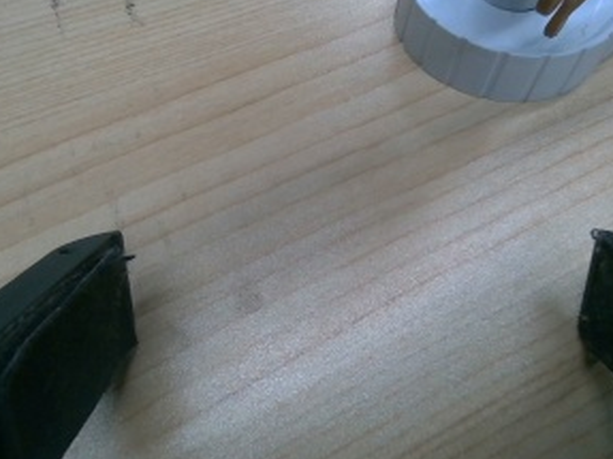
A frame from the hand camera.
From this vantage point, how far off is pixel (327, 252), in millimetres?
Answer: ~103mm.
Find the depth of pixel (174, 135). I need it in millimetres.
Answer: ~117mm.
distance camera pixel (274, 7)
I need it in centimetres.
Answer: ~13.7cm.
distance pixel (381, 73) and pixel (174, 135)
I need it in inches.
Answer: ~2.3in.
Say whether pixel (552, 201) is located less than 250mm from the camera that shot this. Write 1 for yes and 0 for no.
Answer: 1
